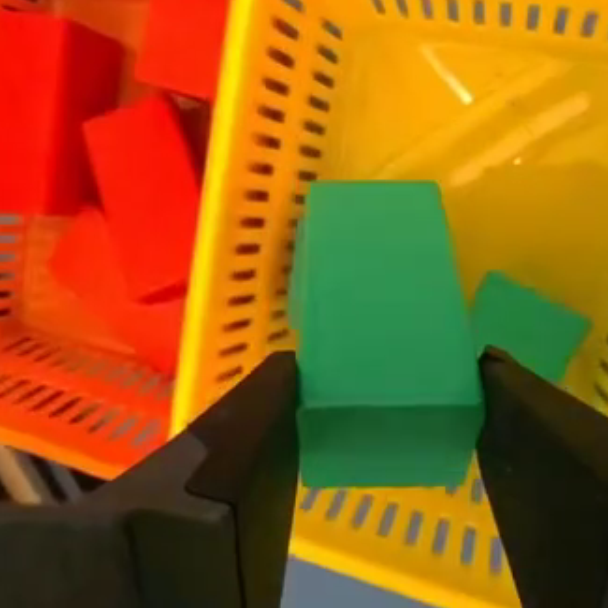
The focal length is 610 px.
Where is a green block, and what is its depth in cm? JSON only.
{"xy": [390, 416], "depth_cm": 9.3}
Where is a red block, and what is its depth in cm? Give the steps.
Pixel: (49, 73)
Edge pixels: (34, 211), (55, 18)
Apparent size = sqrt((55 - 34)**2 + (211 - 18)**2) = 194 px
True size ~ 6.1 cm
Depth = focal length * true size / apparent size = 610 * 6.1 / 194 = 19.2 cm
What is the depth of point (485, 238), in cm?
18.6
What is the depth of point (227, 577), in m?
0.06
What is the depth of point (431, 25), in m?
0.18
